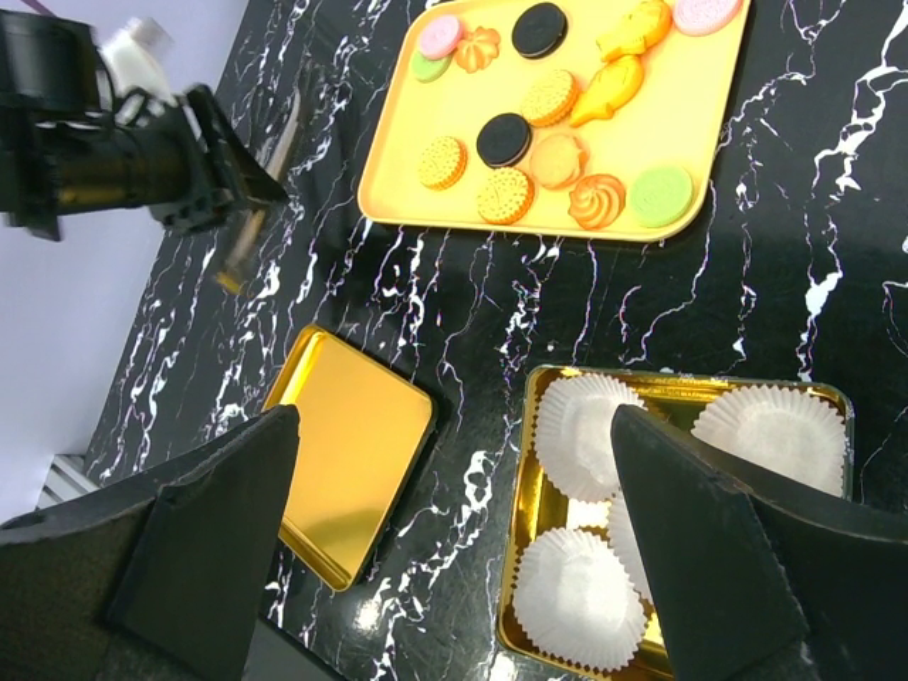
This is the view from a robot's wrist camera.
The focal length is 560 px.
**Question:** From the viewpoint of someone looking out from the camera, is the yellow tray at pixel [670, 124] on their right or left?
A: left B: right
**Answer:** B

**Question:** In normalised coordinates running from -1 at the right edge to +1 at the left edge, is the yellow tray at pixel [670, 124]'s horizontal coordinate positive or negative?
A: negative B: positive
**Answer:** A

